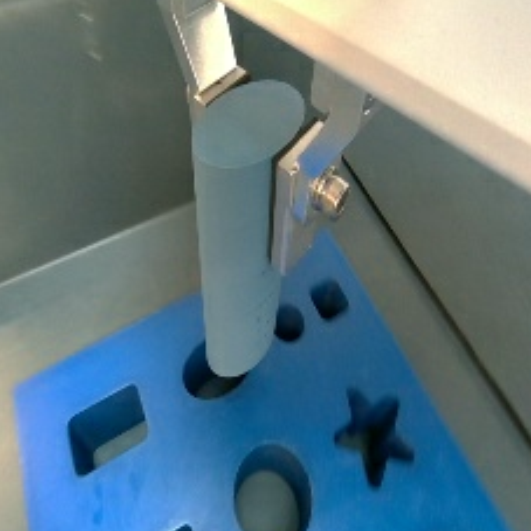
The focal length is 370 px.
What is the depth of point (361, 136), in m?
0.360
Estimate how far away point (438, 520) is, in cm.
19.4
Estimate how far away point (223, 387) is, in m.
0.270
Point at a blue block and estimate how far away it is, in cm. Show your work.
Location: (380, 485)
Edges: (17, 414), (436, 414)
Size in pixels = 436 - 17 = 419 px
Physical size: about 25.0 cm
Distance = focal length * physical size / size in pixels = 370 * 25.0 / 419 = 22.1 cm
